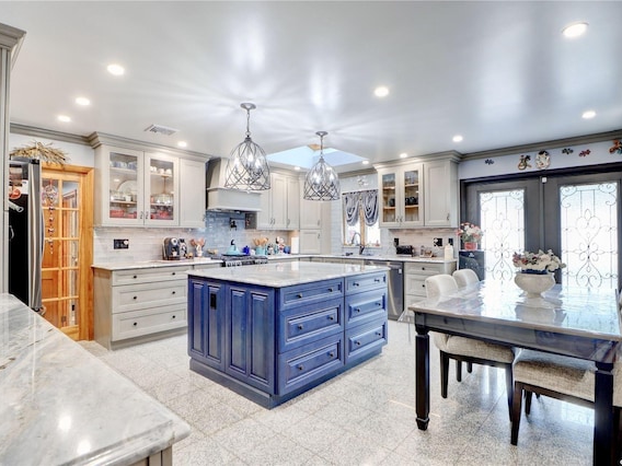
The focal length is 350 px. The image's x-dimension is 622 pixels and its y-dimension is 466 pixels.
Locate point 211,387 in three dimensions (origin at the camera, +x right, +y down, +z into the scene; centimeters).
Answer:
(-82, 128, 291)

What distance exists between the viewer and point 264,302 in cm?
258

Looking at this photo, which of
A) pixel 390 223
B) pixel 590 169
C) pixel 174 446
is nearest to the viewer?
pixel 174 446

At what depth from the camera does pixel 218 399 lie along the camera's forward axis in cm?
270

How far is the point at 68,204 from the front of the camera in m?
4.19

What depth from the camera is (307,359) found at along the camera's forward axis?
109 inches

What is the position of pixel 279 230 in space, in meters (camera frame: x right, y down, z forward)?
(-0.57, -0.05, 6.38)

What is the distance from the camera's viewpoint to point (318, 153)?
6.34 meters

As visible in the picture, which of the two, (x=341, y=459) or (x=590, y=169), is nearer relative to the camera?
(x=341, y=459)

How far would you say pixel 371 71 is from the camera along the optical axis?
102 inches

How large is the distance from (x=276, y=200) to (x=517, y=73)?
4125mm

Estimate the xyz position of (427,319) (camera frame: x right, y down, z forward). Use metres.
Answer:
(0.73, 0.55, 2.22)

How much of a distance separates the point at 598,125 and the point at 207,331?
14.8 feet

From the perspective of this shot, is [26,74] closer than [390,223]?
Yes

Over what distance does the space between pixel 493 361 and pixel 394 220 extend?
3379 mm

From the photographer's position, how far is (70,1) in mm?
1814

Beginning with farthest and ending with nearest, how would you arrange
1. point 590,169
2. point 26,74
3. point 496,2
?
point 590,169 > point 26,74 > point 496,2

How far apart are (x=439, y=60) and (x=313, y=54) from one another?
87 centimetres

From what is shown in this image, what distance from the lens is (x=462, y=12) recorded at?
1.92 m

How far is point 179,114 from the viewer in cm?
343

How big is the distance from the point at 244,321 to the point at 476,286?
2.04 meters

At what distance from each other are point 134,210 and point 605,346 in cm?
455
